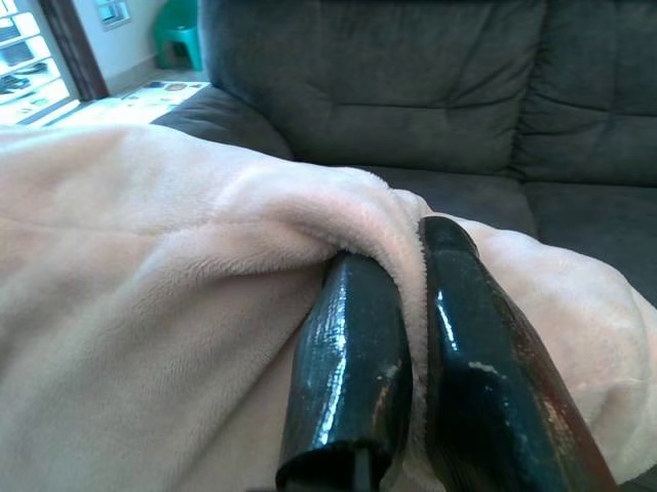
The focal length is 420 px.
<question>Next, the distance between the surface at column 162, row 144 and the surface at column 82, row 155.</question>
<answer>1.0 inches</answer>
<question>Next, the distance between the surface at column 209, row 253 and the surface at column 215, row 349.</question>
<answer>0.8 inches</answer>
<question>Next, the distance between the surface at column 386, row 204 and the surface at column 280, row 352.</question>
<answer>1.5 inches</answer>
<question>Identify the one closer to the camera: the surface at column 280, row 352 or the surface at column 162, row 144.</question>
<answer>the surface at column 280, row 352</answer>
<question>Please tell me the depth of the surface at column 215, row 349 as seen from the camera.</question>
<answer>3.3 inches</answer>
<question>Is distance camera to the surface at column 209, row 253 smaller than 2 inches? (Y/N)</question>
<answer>N</answer>
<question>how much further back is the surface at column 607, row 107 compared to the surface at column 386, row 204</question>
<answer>27.3 inches</answer>
